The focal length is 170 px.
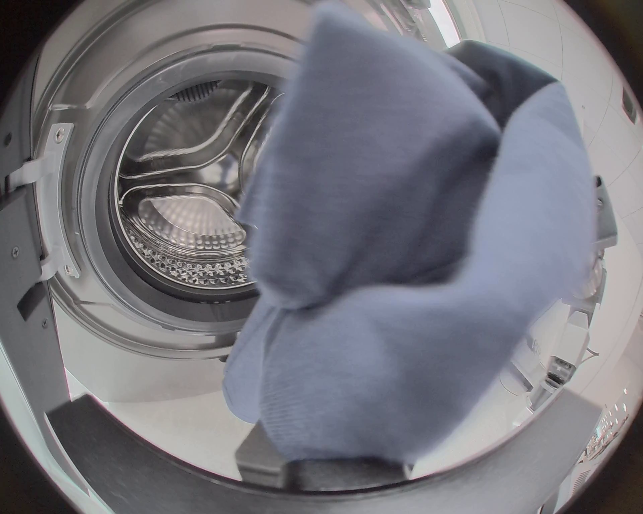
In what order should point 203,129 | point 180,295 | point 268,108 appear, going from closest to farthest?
point 180,295 → point 203,129 → point 268,108

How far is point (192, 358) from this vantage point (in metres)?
0.217

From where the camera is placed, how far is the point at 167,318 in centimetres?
16.2

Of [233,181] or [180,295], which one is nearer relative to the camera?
[180,295]

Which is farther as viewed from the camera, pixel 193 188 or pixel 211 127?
pixel 193 188

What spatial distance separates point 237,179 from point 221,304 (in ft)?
0.961

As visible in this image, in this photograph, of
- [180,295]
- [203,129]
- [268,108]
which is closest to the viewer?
[180,295]

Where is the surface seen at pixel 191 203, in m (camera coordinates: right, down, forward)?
(-0.309, -0.128, 0.346)

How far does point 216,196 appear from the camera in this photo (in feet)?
1.218

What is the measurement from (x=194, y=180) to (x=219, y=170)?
6.2 cm

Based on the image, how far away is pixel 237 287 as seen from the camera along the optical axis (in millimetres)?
291

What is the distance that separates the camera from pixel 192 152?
276mm

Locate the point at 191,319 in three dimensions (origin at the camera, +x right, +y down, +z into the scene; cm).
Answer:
(-17.1, 8.3, 19.0)

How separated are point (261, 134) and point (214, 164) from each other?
0.418 feet

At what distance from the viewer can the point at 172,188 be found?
300 millimetres

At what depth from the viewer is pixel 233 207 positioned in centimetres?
41.6

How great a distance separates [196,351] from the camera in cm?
21.7

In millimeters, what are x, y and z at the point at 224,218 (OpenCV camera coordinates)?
(-255, -102, 422)

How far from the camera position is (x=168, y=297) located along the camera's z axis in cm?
18.6

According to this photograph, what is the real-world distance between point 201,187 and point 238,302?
281 millimetres

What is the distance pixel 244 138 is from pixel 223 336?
0.397 meters

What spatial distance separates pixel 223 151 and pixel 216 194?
0.344ft
